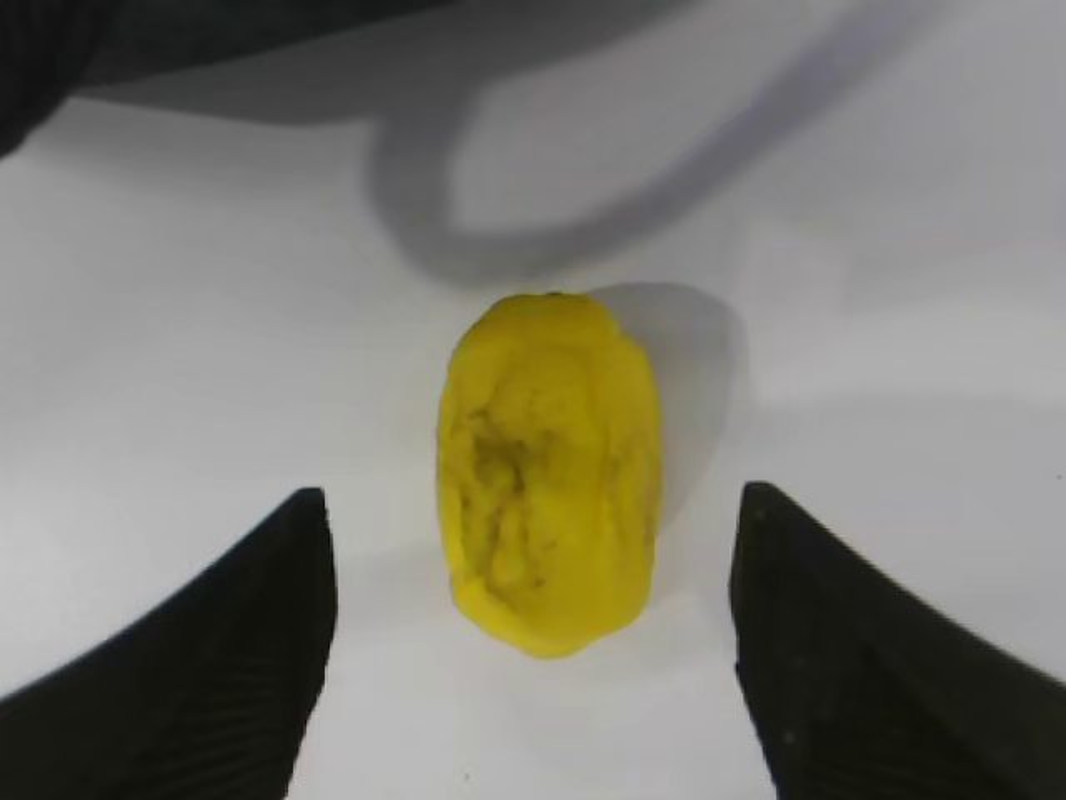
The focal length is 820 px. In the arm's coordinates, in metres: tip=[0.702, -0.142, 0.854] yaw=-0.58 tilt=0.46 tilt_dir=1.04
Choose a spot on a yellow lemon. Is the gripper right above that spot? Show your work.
Yellow lemon: pixel (550, 437)
Going straight down, the gripper lands at: (529, 518)
Gap right in the image: about 0.004 m
Gap up in the image: about 0.014 m
Image right, in the arm's axes = (cos(yaw), sin(yaw)) = (cos(-0.58), sin(-0.58)) = (0.836, -0.548)
Image up, in the arm's axes = (-sin(yaw), cos(yaw)) = (0.548, 0.836)
Move = gap right * image right + gap up * image up = 0.004 * (0.836, -0.548) + 0.014 * (0.548, 0.836) = (0.011, 0.010) m
Goal = tip + move = (0.702, -0.142) + (0.011, 0.010) = (0.713, -0.132) m
Length of the move = sqrt(0.011^2 + 0.010^2) = 0.015 m
Lined up (within 0.02 m)? 0.015 < 0.02, so yes
